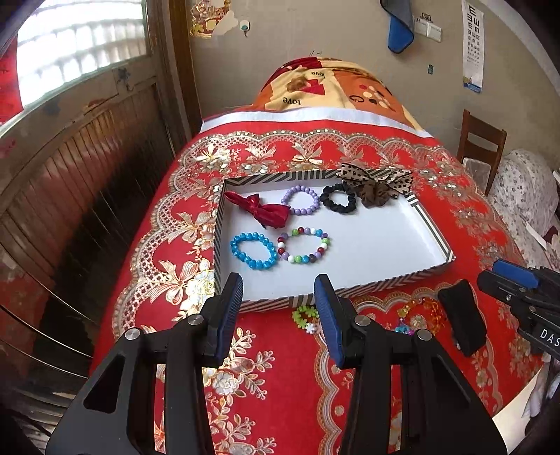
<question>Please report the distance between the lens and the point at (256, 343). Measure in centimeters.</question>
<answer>approx. 21.6 centimeters</answer>
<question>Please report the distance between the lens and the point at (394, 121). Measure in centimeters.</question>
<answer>approx. 51.5 centimeters</answer>
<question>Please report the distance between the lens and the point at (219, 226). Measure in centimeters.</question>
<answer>approx. 29.4 centimeters</answer>
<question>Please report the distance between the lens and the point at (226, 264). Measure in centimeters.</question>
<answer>approx. 27.5 centimeters</answer>
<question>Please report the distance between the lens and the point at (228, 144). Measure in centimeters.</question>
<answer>approx. 48.5 centimeters</answer>
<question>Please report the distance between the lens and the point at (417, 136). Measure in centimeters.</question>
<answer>approx. 51.8 centimeters</answer>
